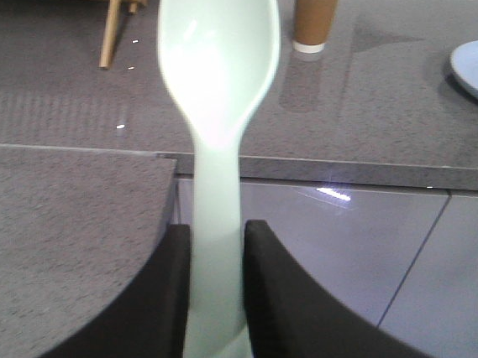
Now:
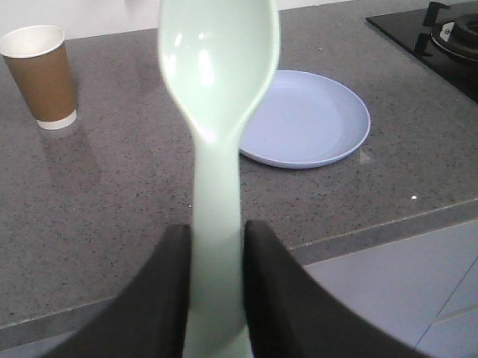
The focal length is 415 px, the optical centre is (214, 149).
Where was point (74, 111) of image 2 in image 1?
[324, 42]
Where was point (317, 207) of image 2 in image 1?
out of view
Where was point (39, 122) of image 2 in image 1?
[294, 43]
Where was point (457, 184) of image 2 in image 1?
out of view
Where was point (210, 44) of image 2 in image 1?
moved
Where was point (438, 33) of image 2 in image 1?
out of view
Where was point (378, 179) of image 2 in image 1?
out of view
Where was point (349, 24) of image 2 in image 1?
out of view
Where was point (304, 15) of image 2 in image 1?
out of view
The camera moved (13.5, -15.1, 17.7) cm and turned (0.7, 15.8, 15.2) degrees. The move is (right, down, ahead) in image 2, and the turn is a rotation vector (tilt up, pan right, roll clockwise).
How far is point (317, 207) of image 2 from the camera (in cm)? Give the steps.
Same point in image 1: out of view, so can't triangulate
Estimated depth ≈ 49.7 cm
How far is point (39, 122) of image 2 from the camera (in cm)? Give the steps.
Same point in image 1: (294, 43)
Lens distortion: small
Without the rotation = (294, 43) rotated by (-0.7, -15.8, -15.2) degrees = (150, 47)
Disparity in x = 150 - 39 = 111 px
Pixels from centre = 150 - 214 = -64 px
Depth = (focal length × move right - pixels from centre × move ahead) / disparity = (415 × 13.5 - (-64) × 17.7) / 111 = (5602.5 - (-1132.8)) / 111 = 6735.3 / 111 = 60.7 cm
